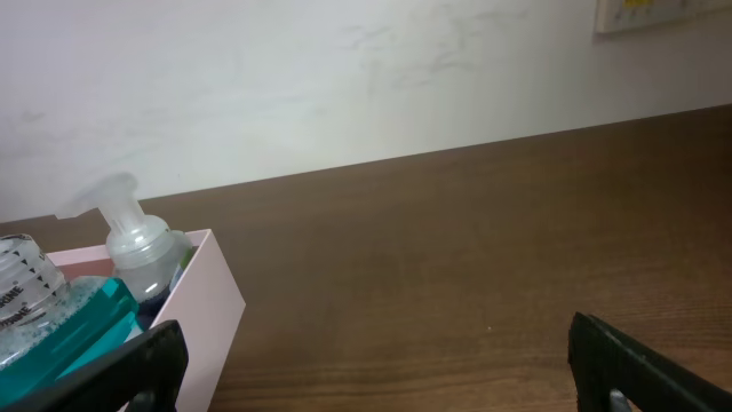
How far does the camera sit from point 353,20? (Unit: centimeters)
Answer:
It's roughly 51.9 cm from the lens.
Find the distance between point 345,101 and the camera. (Unit: centimeters)
Answer:
Its depth is about 57.6 cm.
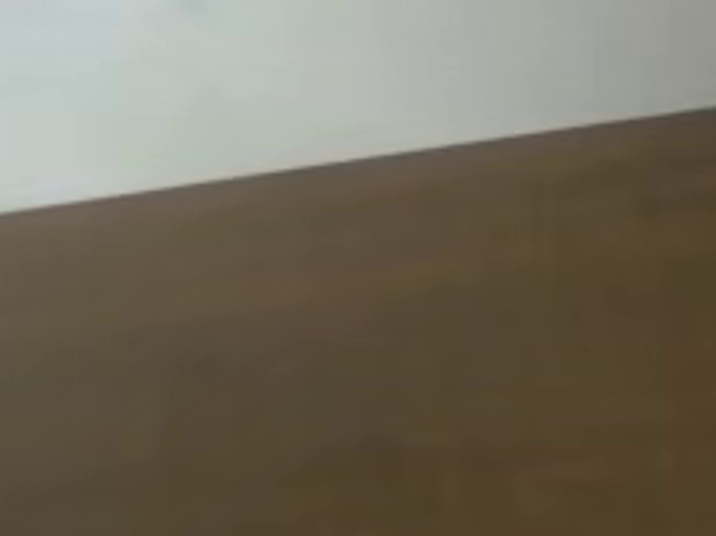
How far does the camera sit from point 75,326? (Unit: centimeters)
Answer:
It's roughly 50.7 cm from the lens.
Find the distance between point 407,488 and the camera. (Unit: centimeters)
Answer:
Its depth is about 37.8 cm.
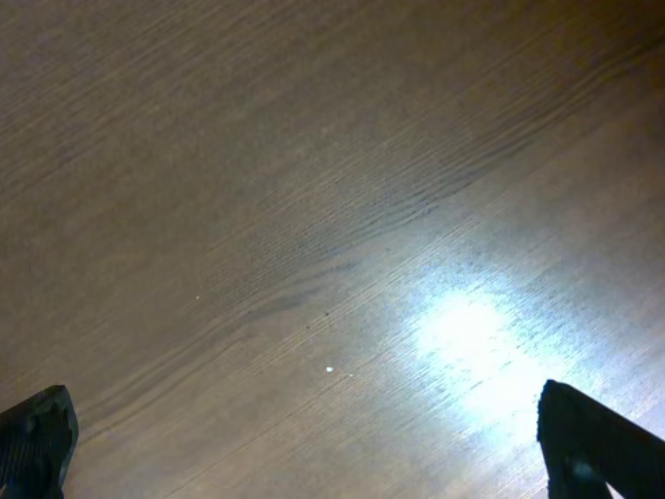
How far does the camera sit from point 615,111? (Unit: centimeters)
Answer:
It's roughly 38.3 cm from the lens.
Find the distance between point 218,435 and the camera. (Unit: centimeters)
Answer:
Its depth is about 33.7 cm.
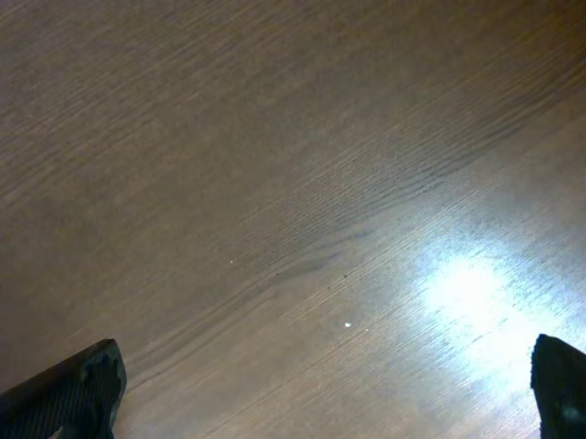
How far does the camera sit from point 453,160? (Unit: centimeters)
Answer:
It's roughly 33.6 cm from the lens.
Find the distance between point 509,293 and the camera. (Unit: centimeters)
Answer:
Its depth is about 36.6 cm.
